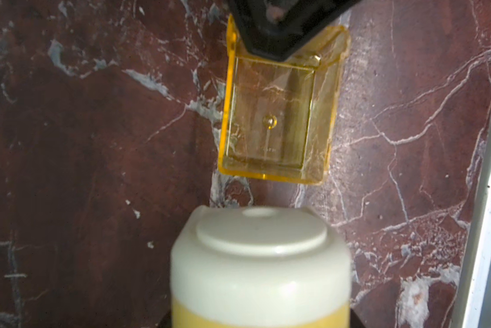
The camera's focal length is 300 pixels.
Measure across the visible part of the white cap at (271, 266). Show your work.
Actual span ≈ 4.3 cm
Opposite edges: (171, 265), (350, 268)
Span in the image = √((350 - 171)² + (268 - 265)²) = 179 px
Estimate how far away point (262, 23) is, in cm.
9.1
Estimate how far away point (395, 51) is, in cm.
15.3
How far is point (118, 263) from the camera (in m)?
0.14
